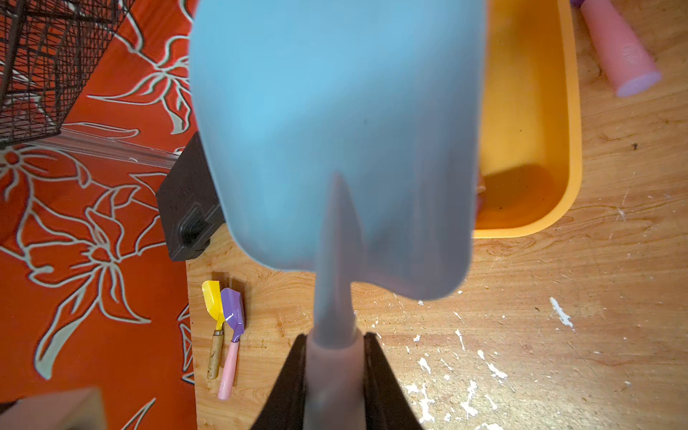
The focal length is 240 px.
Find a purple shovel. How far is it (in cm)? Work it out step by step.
Position in the image: (233, 305)
Opposite edges: (229, 396), (233, 290)
Span in the image = √((233 − 229)² + (396 − 290)²) = 106 px
Actual span ≈ 21.9 cm
Depth = focal length × actual span ÷ span in the image = 240 × 21.9 ÷ 106 = 49.6 cm
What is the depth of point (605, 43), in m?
0.220
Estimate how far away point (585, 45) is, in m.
0.246
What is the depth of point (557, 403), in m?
0.243
